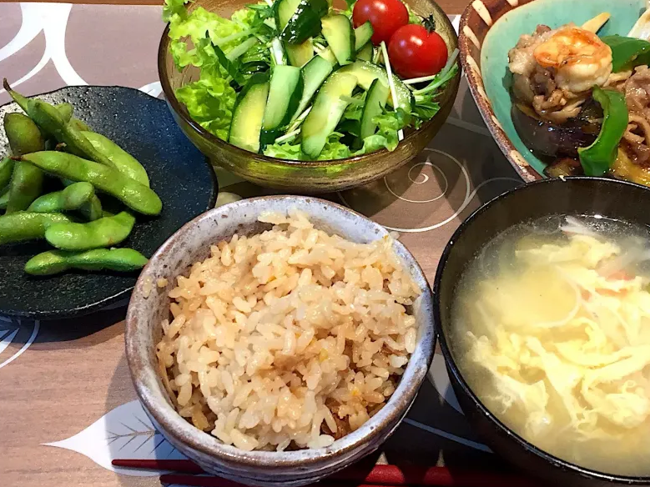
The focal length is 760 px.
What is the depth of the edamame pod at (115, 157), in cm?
38.1
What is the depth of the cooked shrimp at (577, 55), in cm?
39.1
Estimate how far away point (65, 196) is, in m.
0.346
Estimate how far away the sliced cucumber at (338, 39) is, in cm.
42.0
